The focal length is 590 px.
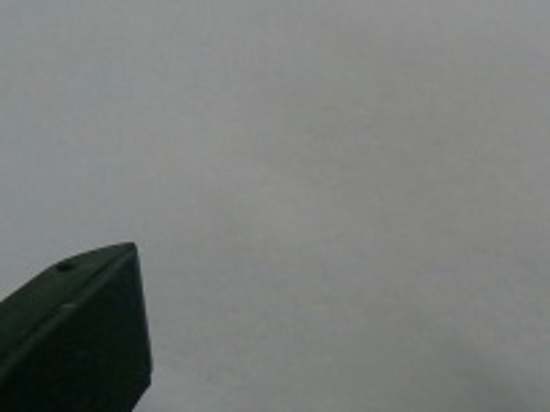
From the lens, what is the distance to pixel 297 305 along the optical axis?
5.72 inches

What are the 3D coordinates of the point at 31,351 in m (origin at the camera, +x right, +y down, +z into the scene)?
(-0.026, 0.016, 0.066)

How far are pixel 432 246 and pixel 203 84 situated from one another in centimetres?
8.3

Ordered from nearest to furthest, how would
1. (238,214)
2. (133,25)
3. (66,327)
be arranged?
(66,327)
(238,214)
(133,25)

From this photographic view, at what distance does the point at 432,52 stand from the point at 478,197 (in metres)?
0.050

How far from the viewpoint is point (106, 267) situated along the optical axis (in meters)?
0.084

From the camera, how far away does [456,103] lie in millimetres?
165

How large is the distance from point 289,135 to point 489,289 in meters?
0.069

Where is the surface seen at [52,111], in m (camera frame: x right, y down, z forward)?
(-0.062, -0.027, 0.182)

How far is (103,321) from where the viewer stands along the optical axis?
81 millimetres

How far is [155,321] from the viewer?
0.149 metres

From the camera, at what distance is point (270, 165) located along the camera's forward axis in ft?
0.538

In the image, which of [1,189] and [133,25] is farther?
[133,25]

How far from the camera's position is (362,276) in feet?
0.480

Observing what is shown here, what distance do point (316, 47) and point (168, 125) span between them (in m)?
0.050

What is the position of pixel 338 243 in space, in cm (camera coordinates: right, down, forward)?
(1.7, 1.0, 15.1)

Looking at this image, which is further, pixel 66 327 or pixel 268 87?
pixel 268 87

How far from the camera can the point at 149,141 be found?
173mm

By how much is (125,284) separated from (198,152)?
0.282 ft

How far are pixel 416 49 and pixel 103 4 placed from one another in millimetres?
100

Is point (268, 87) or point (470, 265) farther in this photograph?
point (268, 87)

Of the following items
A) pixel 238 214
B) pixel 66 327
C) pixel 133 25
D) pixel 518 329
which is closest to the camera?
pixel 66 327

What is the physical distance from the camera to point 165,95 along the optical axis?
7.05 inches
